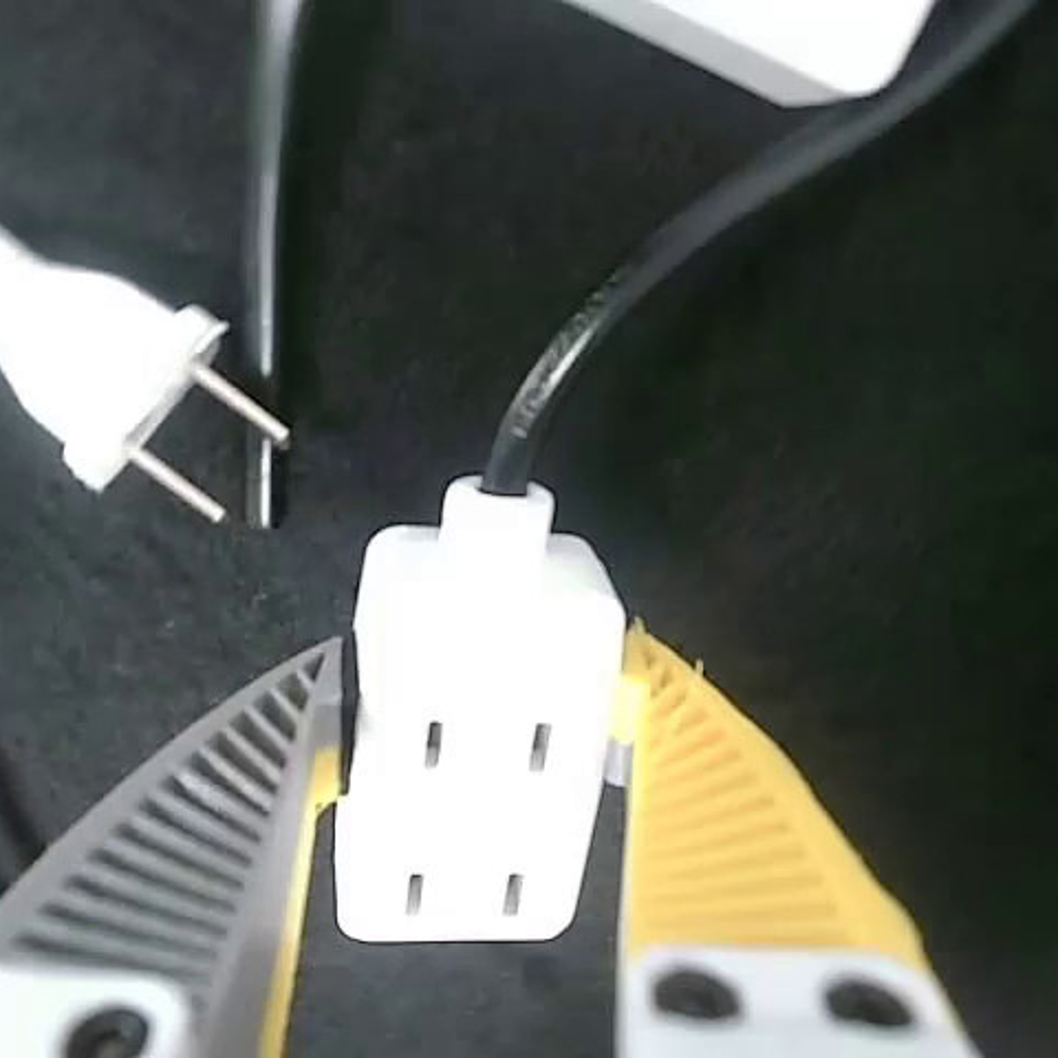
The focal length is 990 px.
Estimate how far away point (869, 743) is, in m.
0.15
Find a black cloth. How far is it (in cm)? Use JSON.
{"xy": [860, 463], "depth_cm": 13.7}
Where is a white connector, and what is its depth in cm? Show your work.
Pixel: (488, 622)
Edges: (361, 704), (609, 727)
Span in pixels = sqrt((609 - 361)^2 + (727 - 704)^2) = 249 px
Real span ≈ 3.0 cm
Distance from the camera = focal length * real span / span in pixels = 990 * 3.0 / 249 = 11.9 cm
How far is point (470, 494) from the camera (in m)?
0.12
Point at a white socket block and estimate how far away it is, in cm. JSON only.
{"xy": [801, 54], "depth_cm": 10.8}
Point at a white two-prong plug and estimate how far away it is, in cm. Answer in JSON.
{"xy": [95, 358], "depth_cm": 12.0}
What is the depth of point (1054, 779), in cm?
15.7
